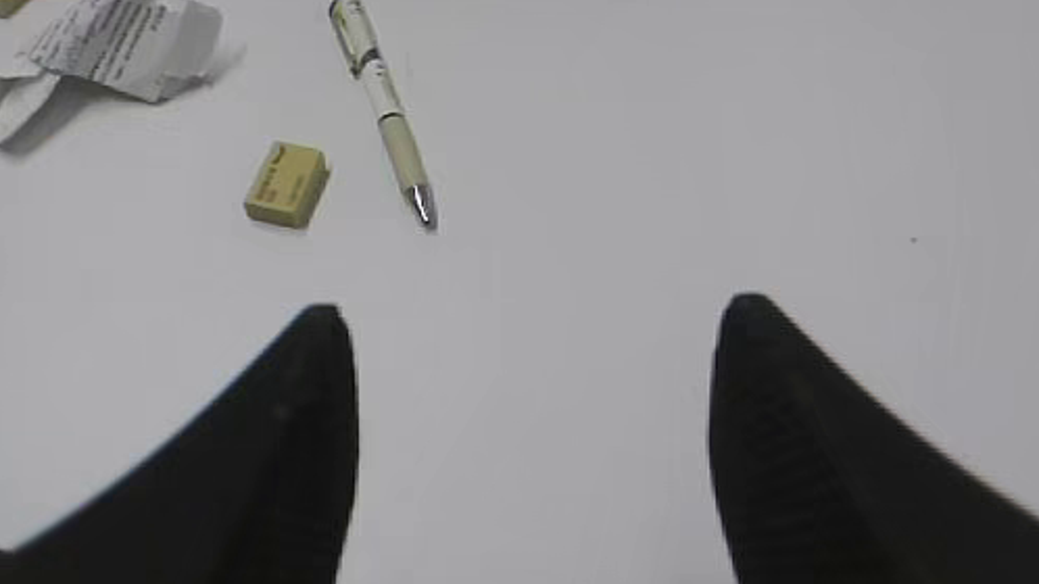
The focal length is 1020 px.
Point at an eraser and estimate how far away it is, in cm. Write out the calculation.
Pixel: (284, 192)
Edges: (272, 222), (303, 149)
Apparent span = √((303 − 272)² + (222 − 149)²) = 79 px
True span ≈ 3.2 cm
Distance = focal length × true span ÷ apparent span = 1020 × 3.2 ÷ 79 = 41.3 cm
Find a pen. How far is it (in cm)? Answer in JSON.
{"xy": [349, 15], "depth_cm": 46.2}
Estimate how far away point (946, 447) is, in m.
0.359
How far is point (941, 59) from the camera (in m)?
0.474
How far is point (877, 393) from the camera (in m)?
0.370
